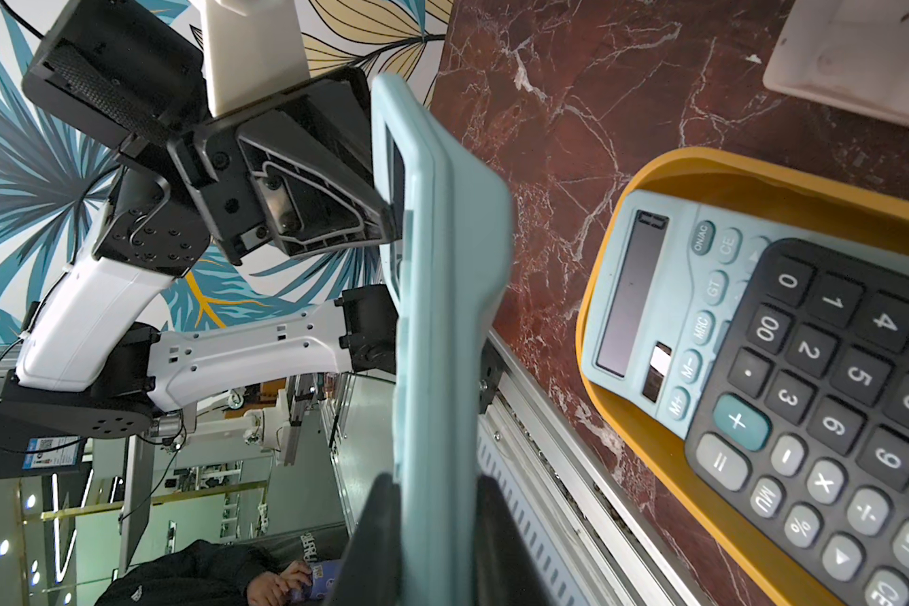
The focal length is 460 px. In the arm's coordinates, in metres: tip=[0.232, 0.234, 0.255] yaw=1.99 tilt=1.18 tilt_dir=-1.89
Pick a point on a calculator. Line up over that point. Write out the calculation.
Calculator: pixel (898, 428)
Spot straight below the gripper: (843, 428)
Error right in the image ≈ 0.015 m
Error up in the image ≈ 0.002 m
Image right, in the arm's axes = (cos(yaw), sin(yaw)) = (cos(1.99), sin(1.99)) = (-0.407, 0.913)
Image up, in the arm's axes = (-sin(yaw), cos(yaw)) = (-0.913, -0.407)
Move = error right × image right + error up × image up = 0.015 × (-0.407, 0.913) + 0.002 × (-0.913, -0.407) = (-0.008, 0.013) m
New position = tip + move = (0.232, 0.234) + (-0.008, 0.013) = (0.224, 0.247) m
Length of the move = √((-0.008)² + 0.013²) = 0.015 m
Lined up already (within 0.02 m)? 0.015 < 0.02, so yes
